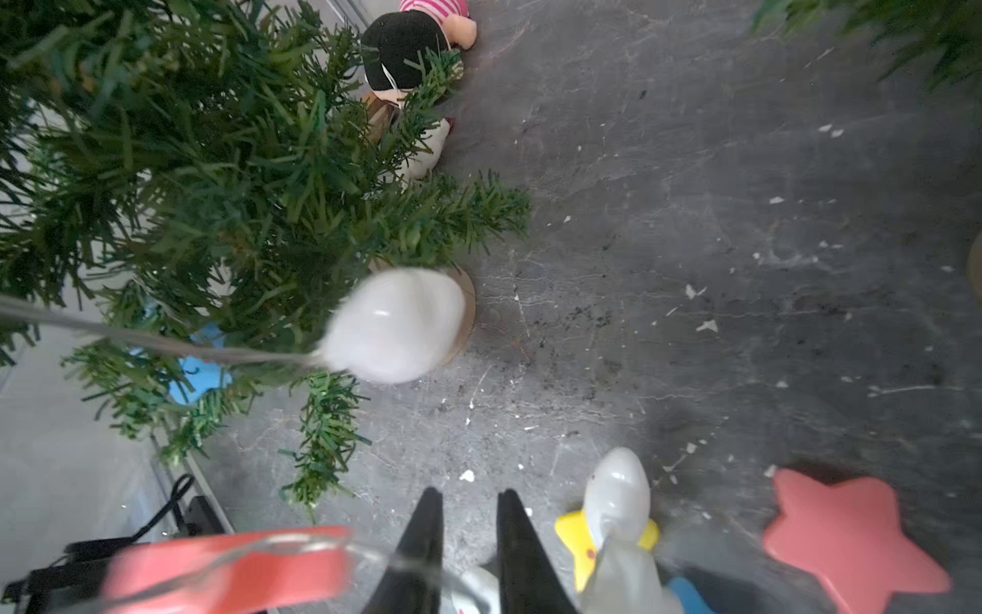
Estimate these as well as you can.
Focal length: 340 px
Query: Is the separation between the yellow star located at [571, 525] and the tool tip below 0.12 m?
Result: No.
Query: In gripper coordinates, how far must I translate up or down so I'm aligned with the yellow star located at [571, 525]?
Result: 0.125 m down.
